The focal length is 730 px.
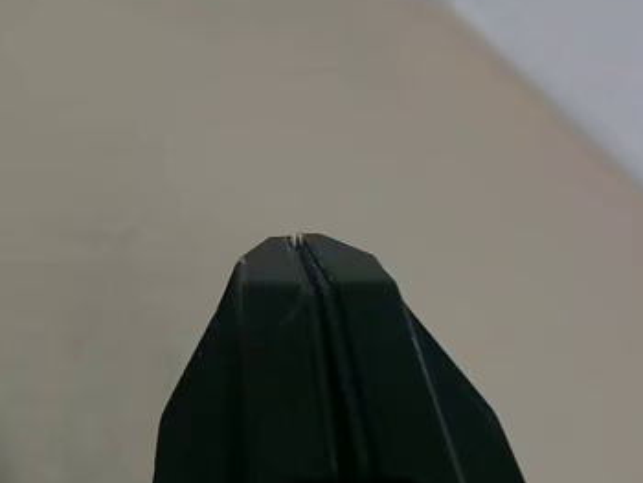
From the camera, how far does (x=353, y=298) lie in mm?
75

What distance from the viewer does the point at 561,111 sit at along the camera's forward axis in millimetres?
798

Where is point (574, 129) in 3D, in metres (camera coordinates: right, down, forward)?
(0.254, -0.116, 0.776)

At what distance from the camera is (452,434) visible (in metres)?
0.067

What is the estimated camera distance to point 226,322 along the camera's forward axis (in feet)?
0.242

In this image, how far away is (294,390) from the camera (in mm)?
66

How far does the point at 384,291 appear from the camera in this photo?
0.077 metres

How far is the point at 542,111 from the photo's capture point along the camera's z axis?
774 mm

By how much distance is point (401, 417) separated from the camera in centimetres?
6.6

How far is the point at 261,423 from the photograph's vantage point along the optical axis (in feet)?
0.207
